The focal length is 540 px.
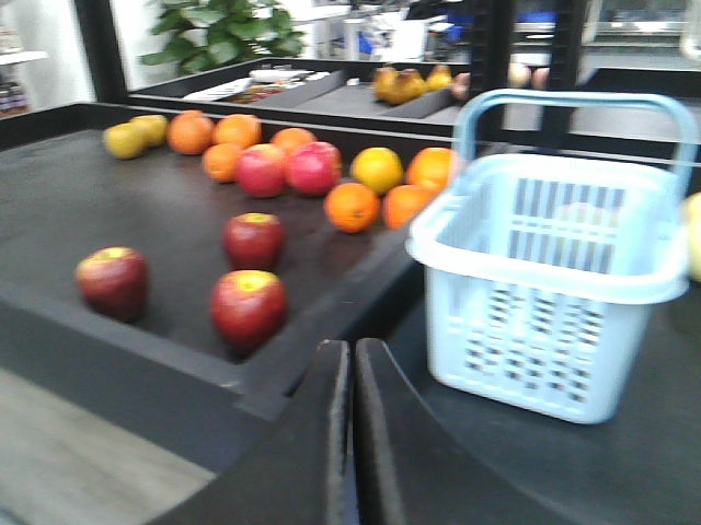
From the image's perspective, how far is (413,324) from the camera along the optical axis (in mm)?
584

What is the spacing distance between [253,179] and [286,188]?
9.6cm

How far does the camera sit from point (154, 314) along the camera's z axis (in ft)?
2.096

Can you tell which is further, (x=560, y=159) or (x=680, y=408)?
(x=560, y=159)

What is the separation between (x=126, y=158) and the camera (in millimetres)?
1233

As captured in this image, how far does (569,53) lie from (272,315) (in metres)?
0.674

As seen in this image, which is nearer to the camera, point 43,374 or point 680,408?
point 680,408

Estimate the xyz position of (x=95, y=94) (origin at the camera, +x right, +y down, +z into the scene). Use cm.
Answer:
(-68.8, -41.6, 150.7)

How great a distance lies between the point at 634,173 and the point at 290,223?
19.38 inches

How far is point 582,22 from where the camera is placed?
0.869 m

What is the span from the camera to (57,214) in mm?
940

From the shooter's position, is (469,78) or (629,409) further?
(469,78)

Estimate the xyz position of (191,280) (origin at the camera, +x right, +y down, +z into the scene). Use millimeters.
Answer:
(-202, 46, 709)

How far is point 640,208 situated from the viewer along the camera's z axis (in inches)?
22.79

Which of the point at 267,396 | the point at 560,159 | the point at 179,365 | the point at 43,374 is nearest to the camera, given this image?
the point at 267,396

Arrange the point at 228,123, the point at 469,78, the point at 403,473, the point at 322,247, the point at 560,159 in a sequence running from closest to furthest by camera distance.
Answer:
1. the point at 403,473
2. the point at 560,159
3. the point at 322,247
4. the point at 469,78
5. the point at 228,123

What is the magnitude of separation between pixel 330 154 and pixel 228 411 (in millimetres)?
591

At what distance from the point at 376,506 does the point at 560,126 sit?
38.05 inches

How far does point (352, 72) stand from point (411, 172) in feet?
3.895

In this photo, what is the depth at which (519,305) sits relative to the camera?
422 mm

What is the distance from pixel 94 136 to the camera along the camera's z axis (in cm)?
144.0

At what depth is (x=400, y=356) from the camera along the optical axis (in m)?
0.542

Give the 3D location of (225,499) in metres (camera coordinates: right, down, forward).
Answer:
(-0.014, 0.029, 0.062)
